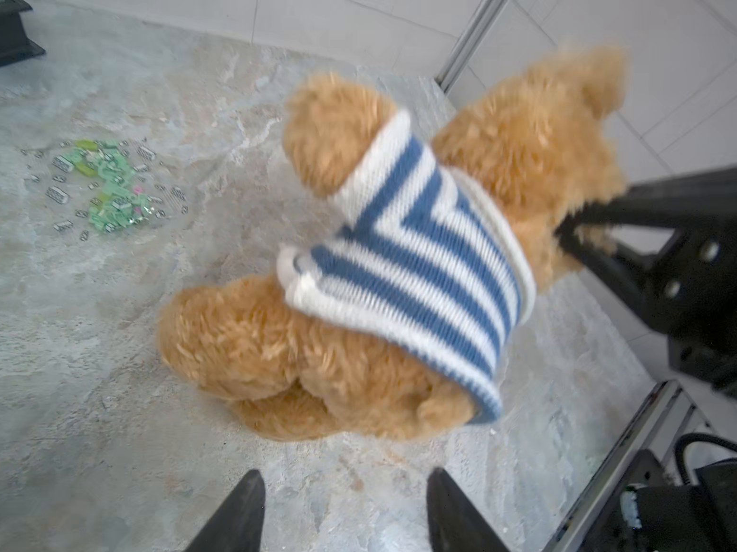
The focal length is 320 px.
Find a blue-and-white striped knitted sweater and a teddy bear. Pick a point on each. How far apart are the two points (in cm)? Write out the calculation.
Blue-and-white striped knitted sweater: pixel (422, 276), depth ~ 12.1 cm
Teddy bear: pixel (361, 341), depth ~ 12.8 cm
Offset across the image ~ 3.3 cm
Depth offset = 12.8 - 12.1 = 0.7 cm
Total distance = sqrt(offset across the image**2 + depth offset**2) = sqrt(3.3**2 + 0.7**2) = 3.4 cm
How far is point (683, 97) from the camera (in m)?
0.481
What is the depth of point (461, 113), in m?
0.165
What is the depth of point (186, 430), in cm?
23.0
